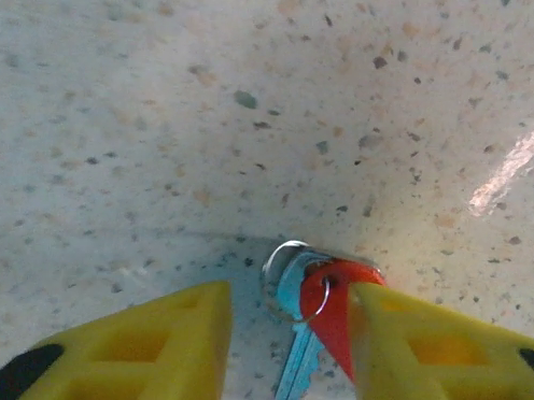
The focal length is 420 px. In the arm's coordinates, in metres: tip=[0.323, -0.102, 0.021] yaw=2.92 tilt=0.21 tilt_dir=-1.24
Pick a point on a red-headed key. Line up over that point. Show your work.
Red-headed key: pixel (329, 325)
Going straight down, the gripper lands at: (293, 276)
Offset right in the image: about 0.010 m
Offset up in the image: about -0.011 m
Image right, in the arm's axes = (cos(yaw), sin(yaw)) = (cos(2.92), sin(2.92)) = (-0.976, 0.220)
Image up, in the arm's axes = (-sin(yaw), cos(yaw)) = (-0.220, -0.976)
Move = offset right * image right + offset up * image up = 0.010 * (-0.976, 0.220) + (-0.011) * (-0.220, -0.976) = (-0.007, 0.013) m
Target = tip + move = (0.323, -0.102) + (-0.007, 0.013) = (0.316, -0.089) m
Distance to move = sqrt((-0.007)^2 + 0.013^2) = 0.015 m
Lined up to begin with (within 0.02 m)? 0.015 < 0.02, so yes
